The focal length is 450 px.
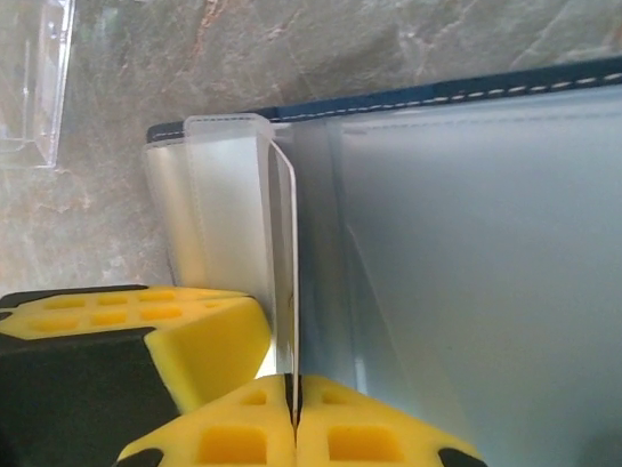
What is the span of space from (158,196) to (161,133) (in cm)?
2.4

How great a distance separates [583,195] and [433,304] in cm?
3.6

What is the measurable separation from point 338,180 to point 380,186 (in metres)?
0.01

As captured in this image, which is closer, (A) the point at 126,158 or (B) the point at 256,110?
(B) the point at 256,110

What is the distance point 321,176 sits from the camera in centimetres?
10.4

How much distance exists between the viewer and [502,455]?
0.09m

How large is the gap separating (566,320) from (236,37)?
9.7 cm

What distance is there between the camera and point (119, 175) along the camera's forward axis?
185 mm

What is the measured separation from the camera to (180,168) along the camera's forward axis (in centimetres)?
14.0

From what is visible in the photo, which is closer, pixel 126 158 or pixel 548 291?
pixel 548 291

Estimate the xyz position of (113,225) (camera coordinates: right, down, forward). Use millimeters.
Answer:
(-91, -4, 203)

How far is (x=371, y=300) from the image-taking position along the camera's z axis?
0.340 ft

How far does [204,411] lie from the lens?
0.07 metres

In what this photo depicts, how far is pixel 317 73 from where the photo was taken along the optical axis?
0.10 m

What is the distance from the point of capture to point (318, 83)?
0.10m

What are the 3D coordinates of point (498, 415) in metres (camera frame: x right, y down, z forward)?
(0.038, 0.036, 0.090)

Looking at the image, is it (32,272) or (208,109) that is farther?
(32,272)

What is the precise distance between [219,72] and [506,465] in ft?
0.38

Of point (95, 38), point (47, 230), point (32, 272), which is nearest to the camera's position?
point (95, 38)

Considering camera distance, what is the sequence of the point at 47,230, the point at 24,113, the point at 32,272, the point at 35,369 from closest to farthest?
1. the point at 35,369
2. the point at 24,113
3. the point at 47,230
4. the point at 32,272

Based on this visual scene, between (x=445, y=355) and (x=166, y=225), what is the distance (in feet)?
0.36

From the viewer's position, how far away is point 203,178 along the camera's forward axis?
133 mm

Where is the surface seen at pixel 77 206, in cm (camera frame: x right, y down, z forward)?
(-12.4, -1.5, 23.1)
